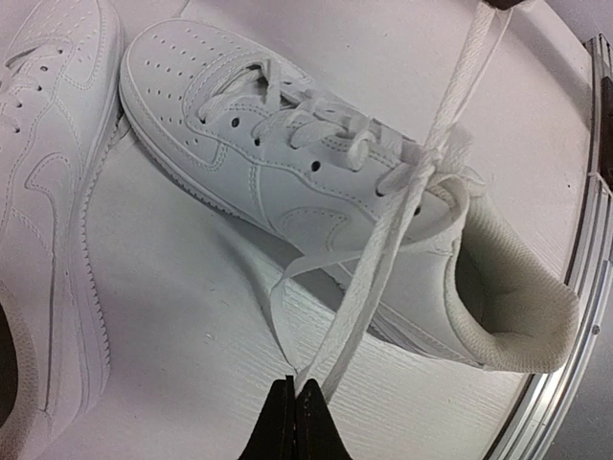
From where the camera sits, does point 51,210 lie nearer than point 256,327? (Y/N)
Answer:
Y.
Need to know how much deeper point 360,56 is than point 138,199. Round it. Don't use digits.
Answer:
Four centimetres.
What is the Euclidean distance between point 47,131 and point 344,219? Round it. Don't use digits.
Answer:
Fourteen centimetres.
